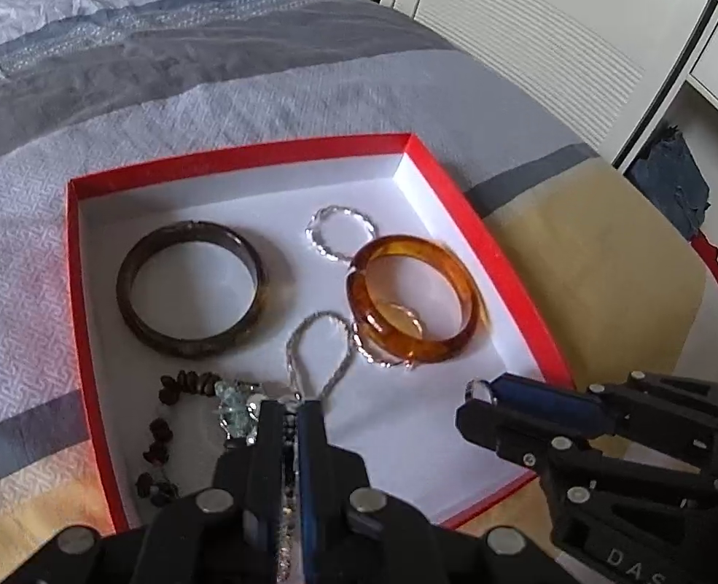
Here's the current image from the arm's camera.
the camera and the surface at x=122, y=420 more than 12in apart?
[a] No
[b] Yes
[a]
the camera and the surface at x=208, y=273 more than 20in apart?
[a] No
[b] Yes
[a]
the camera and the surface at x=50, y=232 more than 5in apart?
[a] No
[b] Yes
[b]
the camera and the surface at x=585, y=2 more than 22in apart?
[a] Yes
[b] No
[a]
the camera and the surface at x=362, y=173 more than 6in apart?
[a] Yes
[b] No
[a]
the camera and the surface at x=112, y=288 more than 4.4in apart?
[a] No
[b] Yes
[b]
